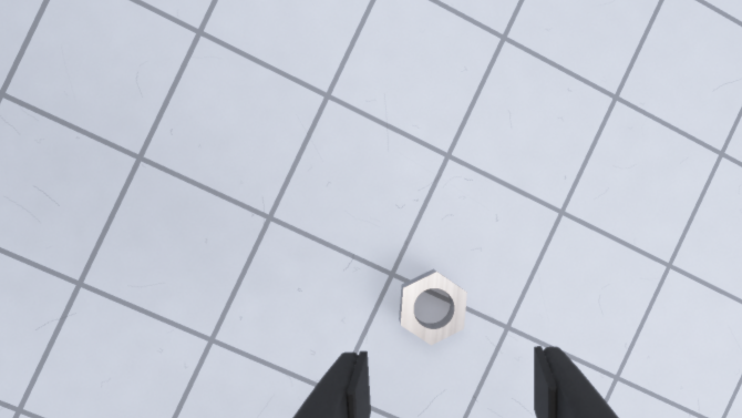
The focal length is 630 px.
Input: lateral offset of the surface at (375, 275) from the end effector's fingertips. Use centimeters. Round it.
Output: Estimate: 2 centimeters to the left.
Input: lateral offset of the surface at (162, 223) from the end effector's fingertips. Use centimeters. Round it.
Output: Estimate: 9 centimeters to the left.
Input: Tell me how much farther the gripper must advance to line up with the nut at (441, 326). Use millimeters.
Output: 40 millimeters forward.
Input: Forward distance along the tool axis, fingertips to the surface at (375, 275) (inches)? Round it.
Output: Estimated 2 inches.
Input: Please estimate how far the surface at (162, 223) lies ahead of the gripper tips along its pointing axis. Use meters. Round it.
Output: About 0.04 meters, forward only.
